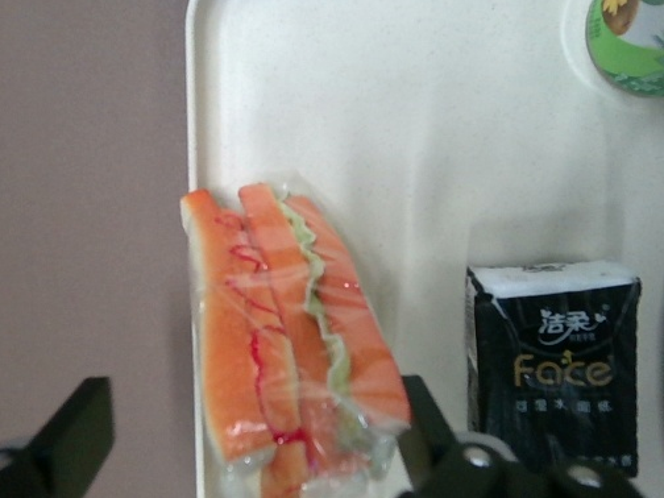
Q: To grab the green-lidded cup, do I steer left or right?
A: right
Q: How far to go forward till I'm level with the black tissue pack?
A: about 1.6 centimeters
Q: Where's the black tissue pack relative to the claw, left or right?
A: right
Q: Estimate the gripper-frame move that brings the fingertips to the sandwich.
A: right: 0.9 centimeters / up: 2.6 centimeters / back: 3.2 centimeters
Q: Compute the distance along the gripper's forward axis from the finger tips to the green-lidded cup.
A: about 0.5 centimeters
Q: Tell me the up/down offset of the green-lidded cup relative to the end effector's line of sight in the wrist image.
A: up: 10.7 centimeters
